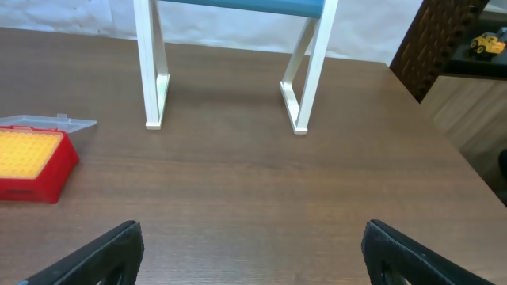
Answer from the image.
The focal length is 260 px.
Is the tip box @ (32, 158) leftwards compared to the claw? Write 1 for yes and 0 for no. 1
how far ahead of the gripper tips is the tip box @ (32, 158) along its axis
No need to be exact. roughly 21 centimetres
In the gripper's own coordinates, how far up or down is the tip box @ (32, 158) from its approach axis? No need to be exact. 10 centimetres down
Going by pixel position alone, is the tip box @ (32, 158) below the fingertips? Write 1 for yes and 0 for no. 0
